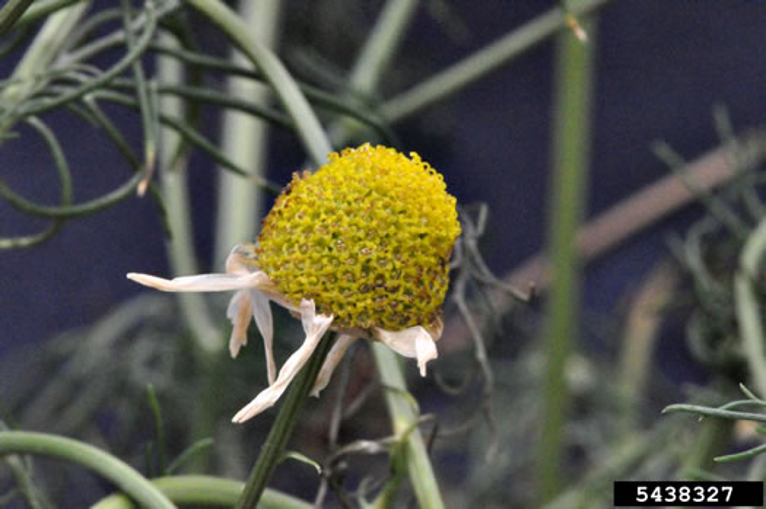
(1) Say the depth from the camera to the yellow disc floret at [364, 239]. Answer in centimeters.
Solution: 6.5 centimeters
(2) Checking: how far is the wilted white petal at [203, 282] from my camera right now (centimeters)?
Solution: 6.5 centimeters
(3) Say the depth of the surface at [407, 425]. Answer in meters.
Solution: 0.083 meters
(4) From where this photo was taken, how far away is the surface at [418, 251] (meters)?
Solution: 0.065 meters
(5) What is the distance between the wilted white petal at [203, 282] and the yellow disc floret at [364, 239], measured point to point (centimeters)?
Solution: 0.8 centimeters
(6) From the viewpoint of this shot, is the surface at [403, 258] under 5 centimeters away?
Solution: nope
